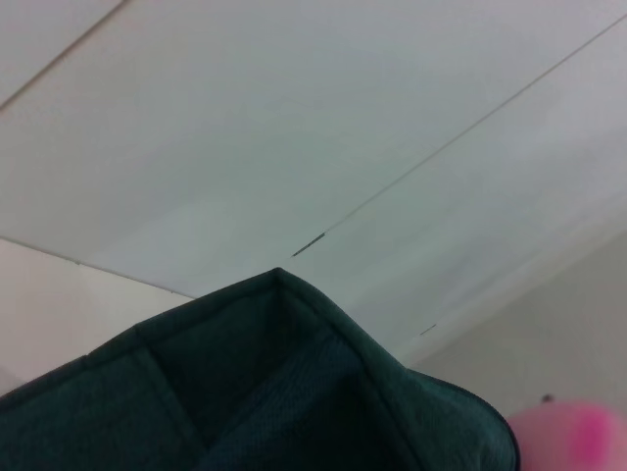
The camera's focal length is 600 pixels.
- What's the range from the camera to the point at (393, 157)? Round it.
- 59 cm
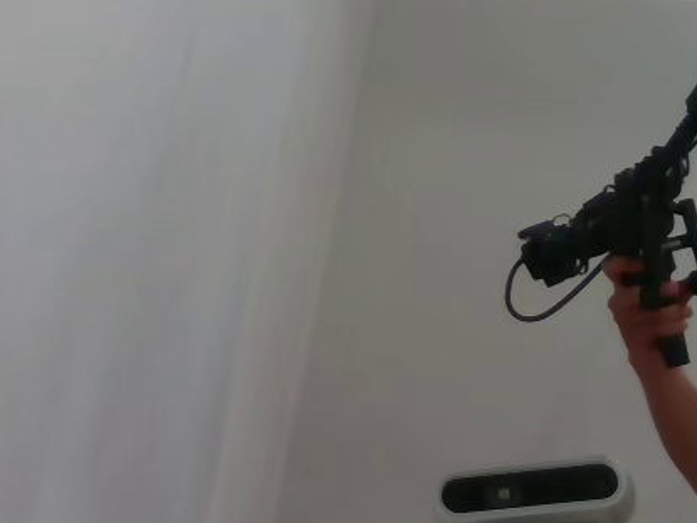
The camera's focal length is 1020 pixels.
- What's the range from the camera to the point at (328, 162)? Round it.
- 171 cm
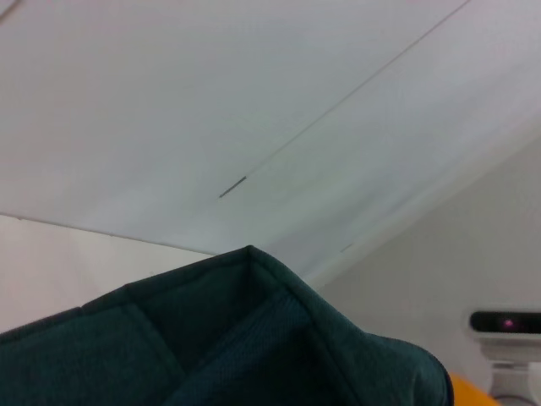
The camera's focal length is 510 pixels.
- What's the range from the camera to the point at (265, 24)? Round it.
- 42 cm
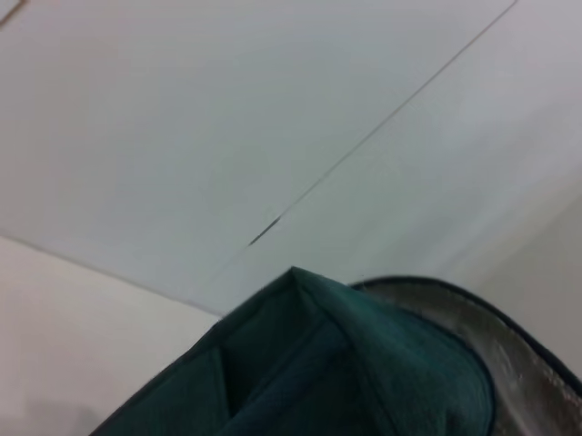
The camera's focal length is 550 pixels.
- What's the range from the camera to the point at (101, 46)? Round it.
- 36 cm
